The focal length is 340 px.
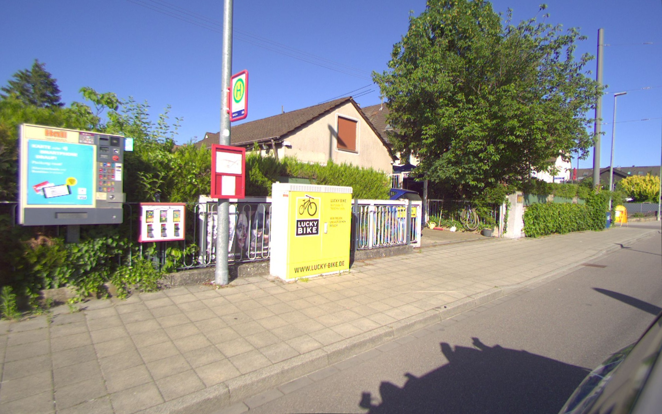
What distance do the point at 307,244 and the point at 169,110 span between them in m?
2.88

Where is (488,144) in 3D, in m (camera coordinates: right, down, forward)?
(5.28, -1.83, 11.15)

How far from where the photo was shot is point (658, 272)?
7817 mm

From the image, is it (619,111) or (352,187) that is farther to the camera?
(619,111)

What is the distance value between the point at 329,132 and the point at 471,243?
6.58 metres

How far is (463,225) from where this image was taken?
45.1 feet

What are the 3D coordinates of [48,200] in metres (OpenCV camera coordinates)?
(-3.00, -0.02, 3.69)

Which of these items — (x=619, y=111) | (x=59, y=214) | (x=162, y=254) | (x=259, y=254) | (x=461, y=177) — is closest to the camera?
(x=59, y=214)

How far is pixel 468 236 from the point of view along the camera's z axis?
11.9m

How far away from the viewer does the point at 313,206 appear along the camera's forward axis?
566 cm

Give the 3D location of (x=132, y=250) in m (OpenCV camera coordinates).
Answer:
(-2.62, 0.61, 4.62)

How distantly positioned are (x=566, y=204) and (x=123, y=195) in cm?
1759

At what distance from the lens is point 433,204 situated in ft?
49.2

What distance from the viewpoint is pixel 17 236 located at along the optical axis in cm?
376

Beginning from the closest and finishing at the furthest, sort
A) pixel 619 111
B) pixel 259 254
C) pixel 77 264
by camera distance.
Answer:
pixel 77 264 → pixel 259 254 → pixel 619 111

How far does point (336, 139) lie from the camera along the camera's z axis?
543 inches

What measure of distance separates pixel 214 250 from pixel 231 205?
2.55ft

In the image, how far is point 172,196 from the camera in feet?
16.4

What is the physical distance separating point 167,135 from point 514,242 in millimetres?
10796

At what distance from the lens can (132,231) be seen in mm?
4626

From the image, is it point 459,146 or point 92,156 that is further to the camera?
point 459,146

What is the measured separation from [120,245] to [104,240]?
224mm

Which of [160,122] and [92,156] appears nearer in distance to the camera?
[92,156]
